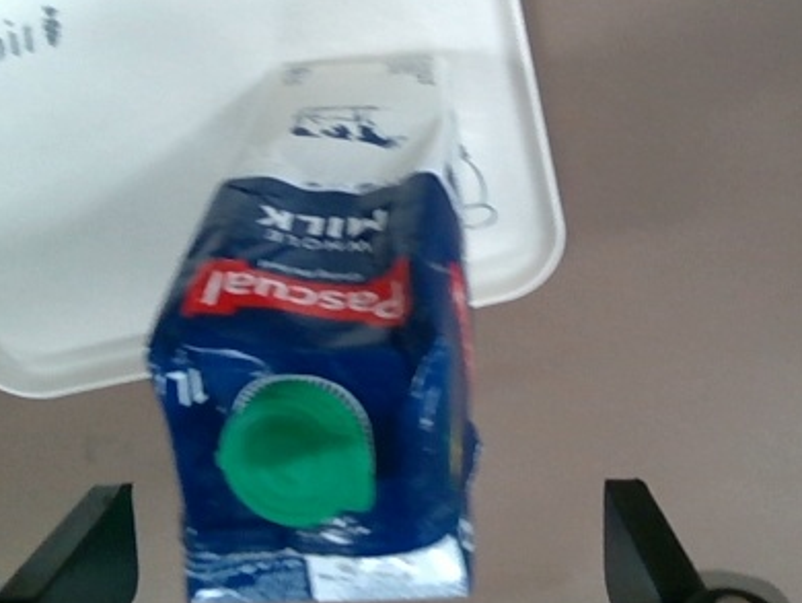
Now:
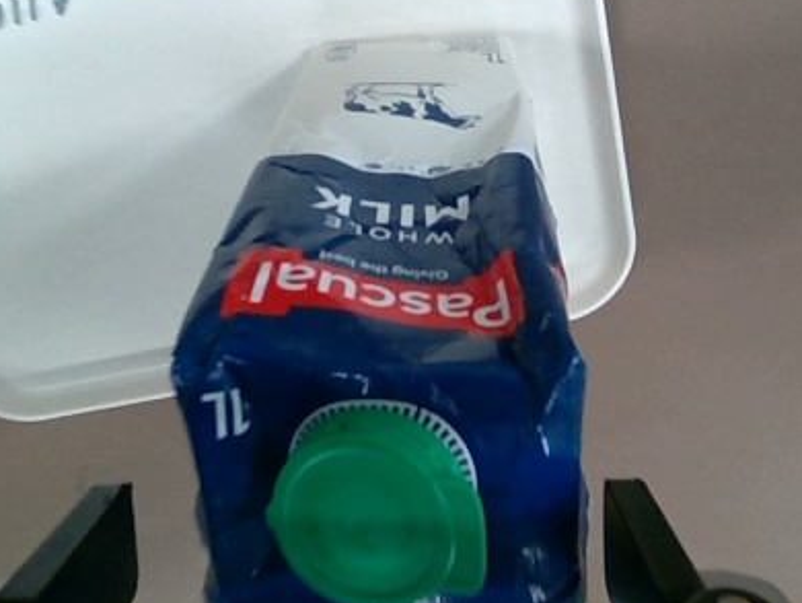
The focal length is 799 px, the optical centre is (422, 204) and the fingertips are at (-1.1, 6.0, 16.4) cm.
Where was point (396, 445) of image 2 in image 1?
[309, 409]
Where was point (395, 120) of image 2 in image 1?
[333, 142]
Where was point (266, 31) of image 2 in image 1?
[232, 56]
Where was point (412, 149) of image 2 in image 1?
[345, 168]
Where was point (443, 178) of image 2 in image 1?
[368, 194]
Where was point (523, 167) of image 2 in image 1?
[429, 185]
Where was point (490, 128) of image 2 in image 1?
[411, 148]
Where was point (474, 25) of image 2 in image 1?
[413, 46]
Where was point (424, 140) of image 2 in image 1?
[356, 160]
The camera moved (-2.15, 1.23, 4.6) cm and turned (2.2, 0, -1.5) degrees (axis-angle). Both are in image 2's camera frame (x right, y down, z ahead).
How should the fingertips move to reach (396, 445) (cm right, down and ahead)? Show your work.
In image 1: (309, 409)
Lens distortion: small
With the camera's turn undone = (309, 409) rotated by (-2.2, 0, 1.5) degrees = (302, 439)
Parallax in x = 302 - 396 = -94 px
Pixels from centre = 302 - 422 = -120 px
Depth = (focal length * move right - pixels from centre * move ahead) / parallax = (799 * (-2.15) - (-120) * 4.6) / (-94) = (-1717.85 - (-552)) / (-94) = -1165.85 / (-94) = 12.4 cm
Right of the camera = (x - centre x) * depth / focal length = (396 - 422) * 12.4 / 799 = -0.4 cm
Down from the camera = (y - centre y) * depth / focal length = (445 - 204) * 12.4 / 799 = 3.7 cm
From the fingertips = (right, down, depth) - fingertips = (-0.4, 3.7, 12.4) - (-1.1, 6.0, 16.4) = (0.7, -2.3, -4.0) cm
If I closed now, would that point be between the fingertips? no
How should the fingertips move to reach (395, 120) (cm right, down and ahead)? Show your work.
In image 1: (333, 142)
Lens distortion: small
With the camera's turn undone = (333, 142) rotated by (-2.2, 0, 1.5) degrees = (334, 170)
Parallax in x = 334 - 395 = -61 px
Pixels from centre = 334 - 422 = -88 px
Depth = (focal length * move right - pixels from centre * move ahead) / parallax = (799 * (-2.15) - (-88) * 4.6) / (-61) = (-1717.85 - (-404.8)) / (-61) = -1313.05 / (-61) = 21.5 cm
Right of the camera = (x - centre x) * depth / focal length = (395 - 422) * 21.5 / 799 = -0.7 cm
Down from the camera = (y - centre y) * depth / focal length = (120 - 204) * 21.5 / 799 = -2.3 cm
From the fingertips = (right, down, depth) - fingertips = (-0.7, -2.3, 21.5) - (-1.1, 6.0, 16.4) = (0.4, -8.3, 5.1) cm
If I closed now, would that point be between the fingertips? no
